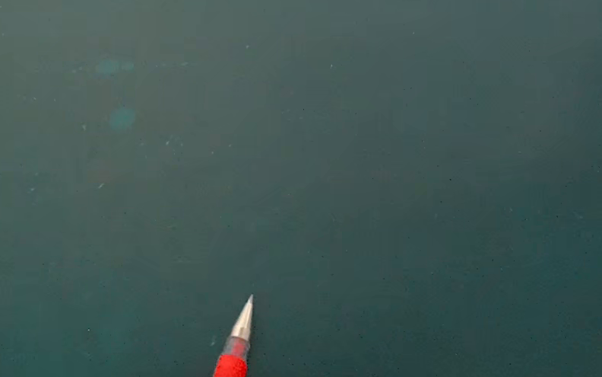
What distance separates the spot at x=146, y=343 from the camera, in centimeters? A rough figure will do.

I'd say 18 cm.

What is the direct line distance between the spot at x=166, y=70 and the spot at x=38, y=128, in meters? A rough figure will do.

Close to 0.08 m.

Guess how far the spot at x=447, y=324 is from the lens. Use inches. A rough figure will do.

Around 8 in.

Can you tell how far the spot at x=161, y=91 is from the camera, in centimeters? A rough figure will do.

Its depth is about 28 cm.

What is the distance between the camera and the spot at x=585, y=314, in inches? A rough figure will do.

Its depth is about 9 in.

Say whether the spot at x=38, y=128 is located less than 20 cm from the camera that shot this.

no

